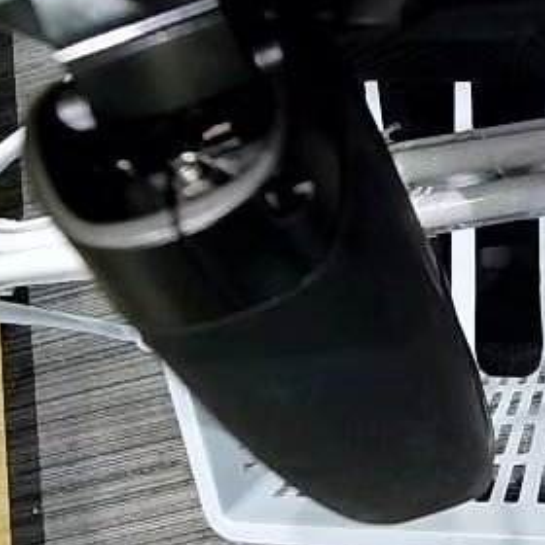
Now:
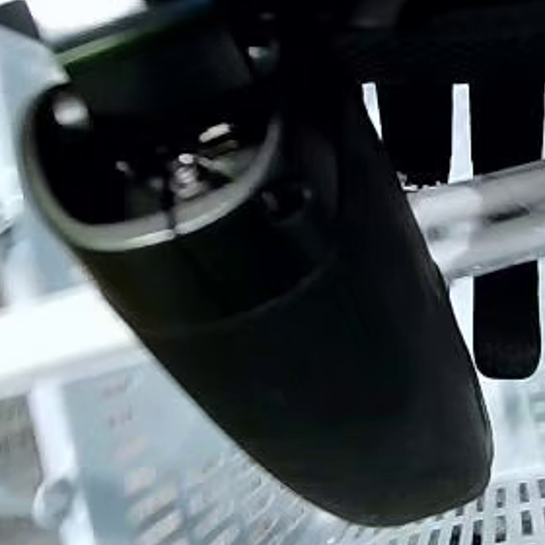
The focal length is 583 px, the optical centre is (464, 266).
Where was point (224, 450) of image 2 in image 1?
hidden
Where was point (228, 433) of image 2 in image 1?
on the gripper
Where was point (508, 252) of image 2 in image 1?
moved
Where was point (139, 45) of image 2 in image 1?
on the gripper
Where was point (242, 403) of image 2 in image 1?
on the gripper
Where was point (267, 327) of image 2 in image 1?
on the gripper
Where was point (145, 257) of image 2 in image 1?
on the gripper
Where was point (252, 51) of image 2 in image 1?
on the gripper
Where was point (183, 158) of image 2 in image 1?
on the gripper
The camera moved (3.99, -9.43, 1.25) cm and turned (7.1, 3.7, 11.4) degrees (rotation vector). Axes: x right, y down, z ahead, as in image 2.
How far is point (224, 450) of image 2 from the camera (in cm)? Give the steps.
In image 1: hidden, so can't triangulate
Estimated depth ≈ 31.1 cm
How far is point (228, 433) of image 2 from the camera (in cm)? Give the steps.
In image 1: it moves with the camera, so can't triangulate
Estimated depth ≈ 7.2 cm
